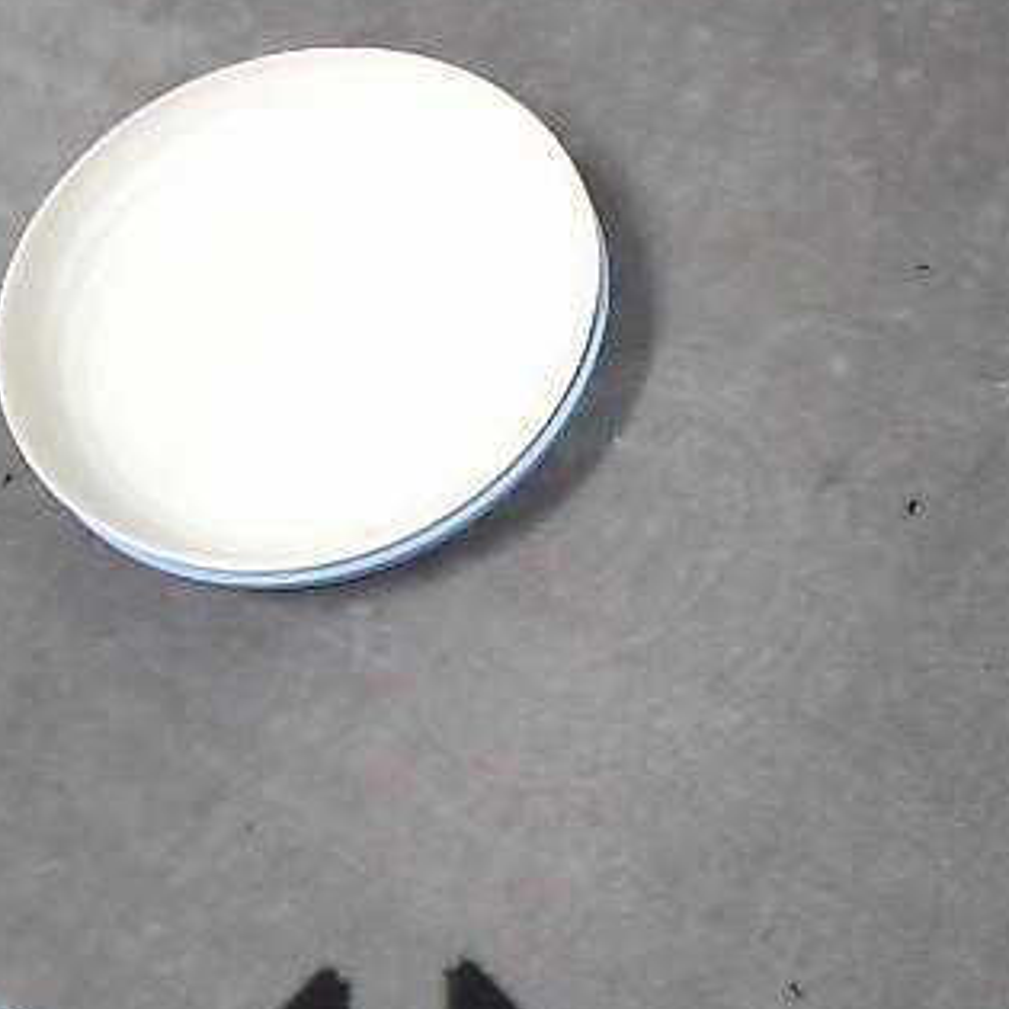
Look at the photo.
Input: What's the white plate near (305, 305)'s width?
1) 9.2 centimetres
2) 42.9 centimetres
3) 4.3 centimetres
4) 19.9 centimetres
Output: 4)
